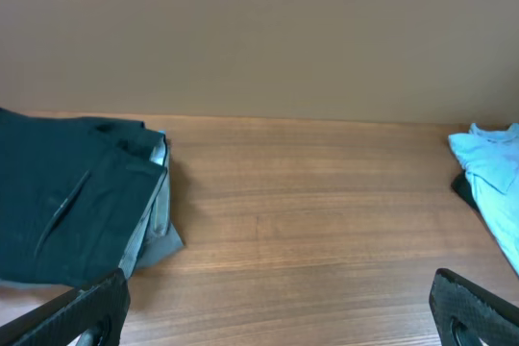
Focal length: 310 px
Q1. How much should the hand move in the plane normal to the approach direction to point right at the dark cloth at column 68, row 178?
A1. The gripper should go 28.6 centimeters left and 11.6 centimeters down.

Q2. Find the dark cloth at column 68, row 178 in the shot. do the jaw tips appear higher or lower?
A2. The jaw tips are lower in the shot.

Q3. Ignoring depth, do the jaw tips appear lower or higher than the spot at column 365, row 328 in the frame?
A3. In the frame, the jaw tips appear higher than the spot at column 365, row 328.

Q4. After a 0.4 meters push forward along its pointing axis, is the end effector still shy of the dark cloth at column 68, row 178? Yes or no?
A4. no

